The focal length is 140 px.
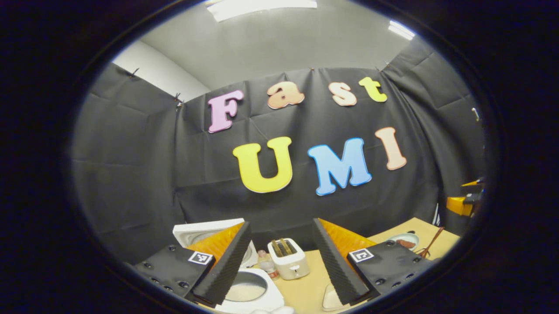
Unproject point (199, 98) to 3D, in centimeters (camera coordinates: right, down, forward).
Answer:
(-72.1, -61.7, 100.3)

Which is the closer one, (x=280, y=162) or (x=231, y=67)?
(x=280, y=162)

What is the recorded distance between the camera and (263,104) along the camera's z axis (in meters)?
0.93

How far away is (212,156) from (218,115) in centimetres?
35.9

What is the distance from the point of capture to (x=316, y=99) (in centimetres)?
87.7

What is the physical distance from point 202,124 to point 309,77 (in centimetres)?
94.8

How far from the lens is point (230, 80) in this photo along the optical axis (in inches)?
89.10

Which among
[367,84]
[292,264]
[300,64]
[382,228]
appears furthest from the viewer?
[300,64]

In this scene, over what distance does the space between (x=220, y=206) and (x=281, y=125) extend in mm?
719

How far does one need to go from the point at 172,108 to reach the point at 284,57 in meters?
2.05

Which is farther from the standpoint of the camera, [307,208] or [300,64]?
[300,64]

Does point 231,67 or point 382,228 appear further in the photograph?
point 231,67

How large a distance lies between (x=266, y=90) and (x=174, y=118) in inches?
33.67

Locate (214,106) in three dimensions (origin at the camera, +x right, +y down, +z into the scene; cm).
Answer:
(-52.2, -48.1, 96.4)

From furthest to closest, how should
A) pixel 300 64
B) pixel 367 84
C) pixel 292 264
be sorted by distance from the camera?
1. pixel 300 64
2. pixel 367 84
3. pixel 292 264

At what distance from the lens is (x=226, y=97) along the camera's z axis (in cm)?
96.6

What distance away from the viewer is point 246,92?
0.97 metres

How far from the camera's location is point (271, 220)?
77.0 cm

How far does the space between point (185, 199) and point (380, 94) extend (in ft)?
5.98

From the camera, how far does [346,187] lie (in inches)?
29.66

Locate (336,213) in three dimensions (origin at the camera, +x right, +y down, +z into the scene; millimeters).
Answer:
(348, 378, 736)

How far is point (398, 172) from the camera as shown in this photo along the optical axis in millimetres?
709

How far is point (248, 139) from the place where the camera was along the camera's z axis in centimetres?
88.2
